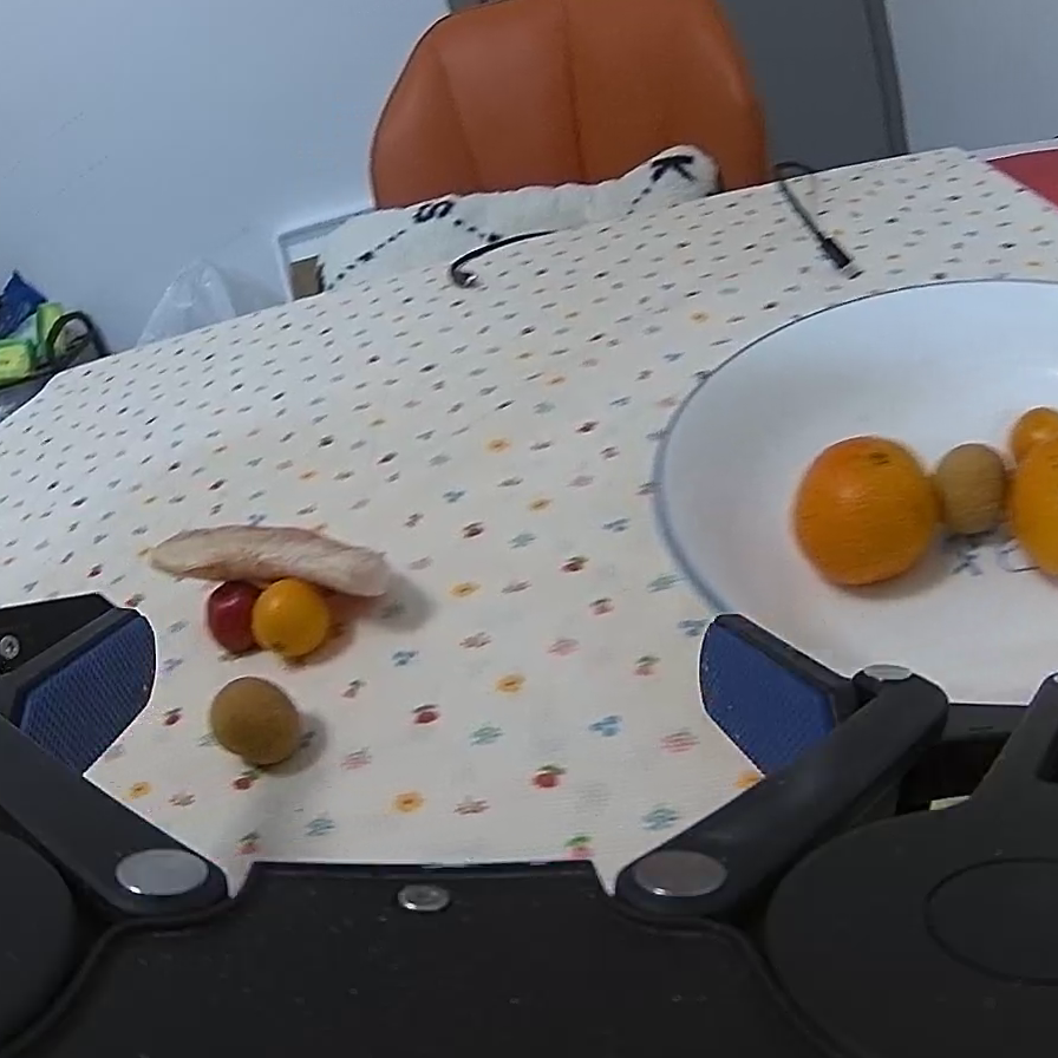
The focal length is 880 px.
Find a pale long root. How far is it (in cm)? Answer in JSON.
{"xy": [275, 554], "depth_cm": 28.9}
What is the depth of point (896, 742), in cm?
7.2
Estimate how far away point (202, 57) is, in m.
1.723
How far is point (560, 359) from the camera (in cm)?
42.5
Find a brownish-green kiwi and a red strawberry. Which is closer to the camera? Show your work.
Brownish-green kiwi: at (254, 719), depth ≈ 23.5 cm
Red strawberry: at (230, 615), depth ≈ 28.9 cm
Depths: 23.5 < 28.9
Answer: brownish-green kiwi
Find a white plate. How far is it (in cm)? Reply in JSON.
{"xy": [812, 361], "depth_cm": 29.1}
